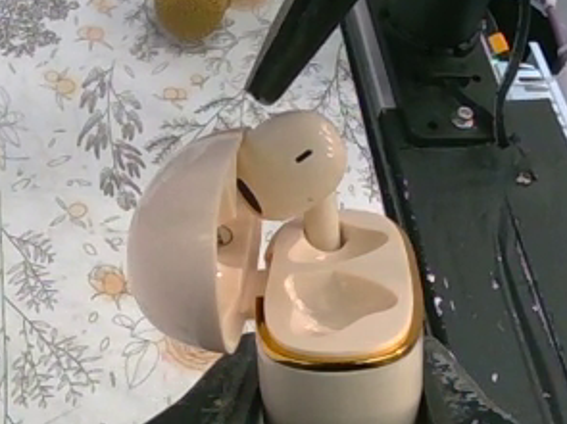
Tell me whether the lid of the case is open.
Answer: Yes, it's open.
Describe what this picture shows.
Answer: A cream earbud case with a gold rim is held open in front of a black gripper, with one earbud in it, over a white surface printed with flowers and leaves and beside some black equipment.
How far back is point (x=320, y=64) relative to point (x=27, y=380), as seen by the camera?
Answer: Roughly 0.150 meters farther from the camera.
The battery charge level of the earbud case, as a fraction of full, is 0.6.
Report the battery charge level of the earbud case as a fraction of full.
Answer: 0.6
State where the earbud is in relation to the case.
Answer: The earbud is sitting in one of the slots of the case, with its head sticking out.
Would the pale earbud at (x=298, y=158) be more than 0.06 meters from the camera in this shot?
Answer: yes
